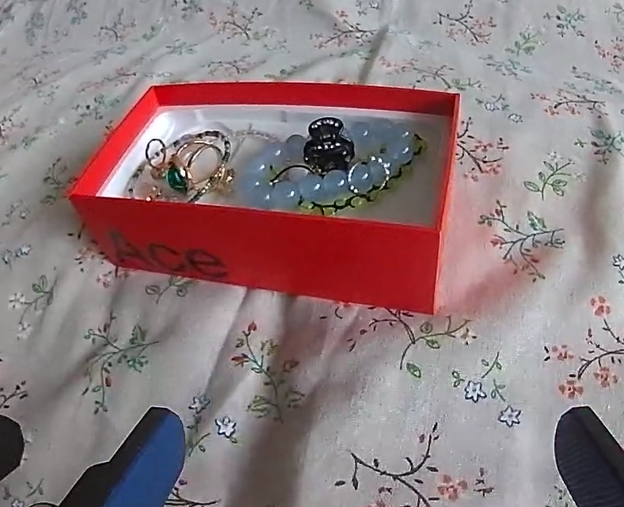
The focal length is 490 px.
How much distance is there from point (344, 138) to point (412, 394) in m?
0.12

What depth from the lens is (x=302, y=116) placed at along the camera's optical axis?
0.829 ft

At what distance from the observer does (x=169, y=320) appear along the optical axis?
0.23 m

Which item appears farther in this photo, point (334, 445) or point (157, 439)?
point (334, 445)

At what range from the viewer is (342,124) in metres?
0.23

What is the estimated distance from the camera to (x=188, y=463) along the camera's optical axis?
0.19 m

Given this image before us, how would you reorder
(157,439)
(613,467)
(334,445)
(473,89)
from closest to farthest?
(613,467), (157,439), (334,445), (473,89)

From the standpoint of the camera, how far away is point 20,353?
0.23 metres

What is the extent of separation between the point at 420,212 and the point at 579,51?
312 mm

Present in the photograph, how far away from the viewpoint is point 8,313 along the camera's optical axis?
0.24 meters

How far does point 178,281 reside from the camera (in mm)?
250

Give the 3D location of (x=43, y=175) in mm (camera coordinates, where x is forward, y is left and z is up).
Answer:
(320, 201, 59)

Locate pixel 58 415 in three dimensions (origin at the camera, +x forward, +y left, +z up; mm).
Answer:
(204, 125, -75)

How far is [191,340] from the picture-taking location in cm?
22.5

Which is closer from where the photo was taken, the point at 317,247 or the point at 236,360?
the point at 317,247

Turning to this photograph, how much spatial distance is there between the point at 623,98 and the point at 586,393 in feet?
0.89

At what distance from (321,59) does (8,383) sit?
0.32 m
